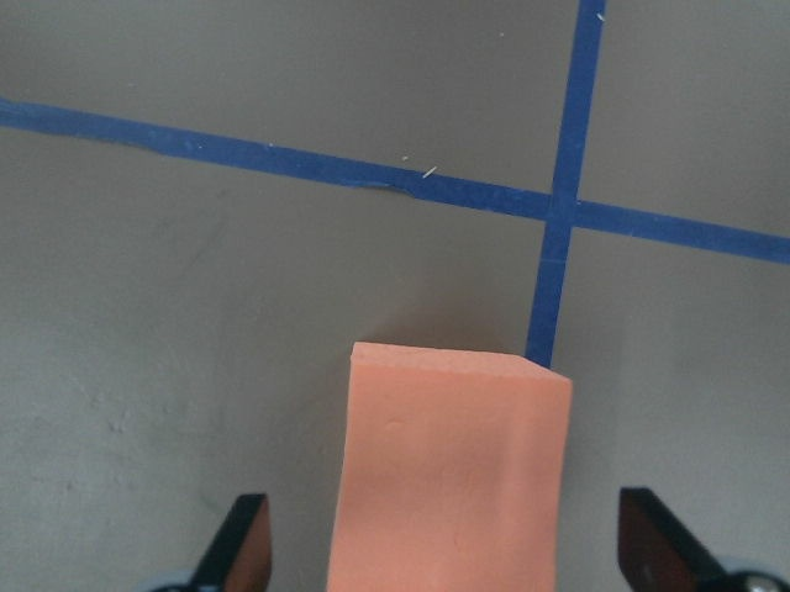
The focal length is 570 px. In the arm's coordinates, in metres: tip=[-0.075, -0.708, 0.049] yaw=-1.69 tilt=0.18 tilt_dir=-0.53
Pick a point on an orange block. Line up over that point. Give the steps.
Orange block: at (448, 502)
Spot straight below the gripper: (440, 504)
Error right in the image ≈ 0.001 m
Error up in the image ≈ 0.004 m
Image right, in the arm's axes = (cos(yaw), sin(yaw)) = (cos(-1.69), sin(-1.69)) = (-0.119, -0.993)
Image up, in the arm's axes = (-sin(yaw), cos(yaw)) = (0.993, -0.119)
Move = error right · image right + error up · image up = 0.001 · (-0.119, -0.993) + 0.004 · (0.993, -0.119) = (0.004, -0.001) m
New position = tip + move = (-0.075, -0.708) + (0.004, -0.001) = (-0.071, -0.709) m
Distance to move = √(0.004² + (-0.001)²) = 0.004 m
Lined up to begin with (within 0.02 m)? 0.004 < 0.02, so yes
